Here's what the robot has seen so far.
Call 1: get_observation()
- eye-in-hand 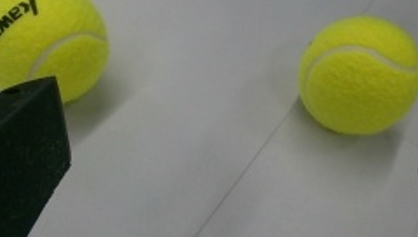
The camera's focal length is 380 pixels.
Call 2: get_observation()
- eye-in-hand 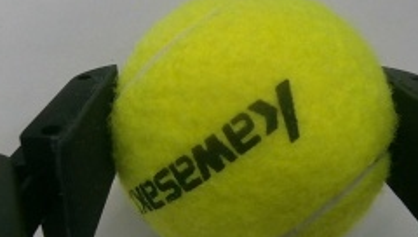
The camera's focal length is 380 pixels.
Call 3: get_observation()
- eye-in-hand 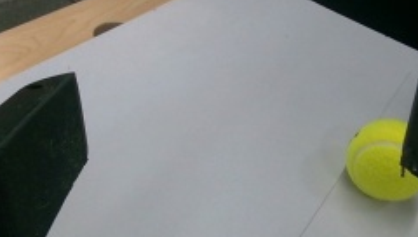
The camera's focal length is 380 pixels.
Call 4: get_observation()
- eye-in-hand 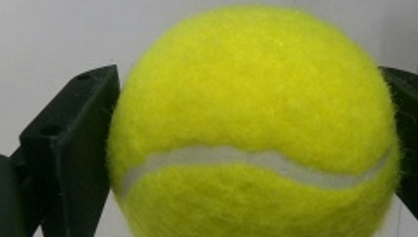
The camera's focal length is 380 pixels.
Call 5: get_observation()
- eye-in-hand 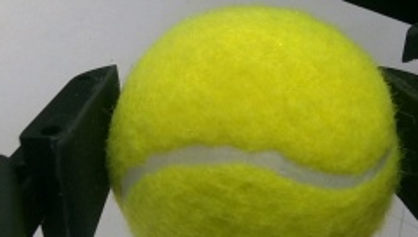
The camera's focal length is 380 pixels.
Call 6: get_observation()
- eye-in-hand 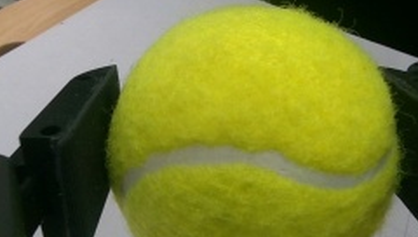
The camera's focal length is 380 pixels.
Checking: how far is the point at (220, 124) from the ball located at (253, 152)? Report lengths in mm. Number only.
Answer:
7
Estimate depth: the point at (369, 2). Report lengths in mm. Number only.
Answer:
1037
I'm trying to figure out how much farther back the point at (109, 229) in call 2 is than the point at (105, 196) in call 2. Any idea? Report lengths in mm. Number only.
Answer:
23
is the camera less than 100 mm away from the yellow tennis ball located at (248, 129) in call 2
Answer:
Yep.
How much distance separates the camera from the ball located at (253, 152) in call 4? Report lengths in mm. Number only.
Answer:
59
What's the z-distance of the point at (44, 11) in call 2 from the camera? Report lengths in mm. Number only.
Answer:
156
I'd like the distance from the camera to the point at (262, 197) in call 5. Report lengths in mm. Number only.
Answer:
60
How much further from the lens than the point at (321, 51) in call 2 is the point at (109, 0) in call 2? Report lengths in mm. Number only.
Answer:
79
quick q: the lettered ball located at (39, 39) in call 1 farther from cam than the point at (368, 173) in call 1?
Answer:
Nope.
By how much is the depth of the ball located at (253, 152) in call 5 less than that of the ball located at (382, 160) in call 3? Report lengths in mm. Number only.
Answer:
220
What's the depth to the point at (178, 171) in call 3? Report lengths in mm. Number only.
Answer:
315
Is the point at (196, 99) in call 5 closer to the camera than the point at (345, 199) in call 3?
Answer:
Yep.
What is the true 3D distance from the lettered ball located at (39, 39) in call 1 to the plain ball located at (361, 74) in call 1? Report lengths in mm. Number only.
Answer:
154
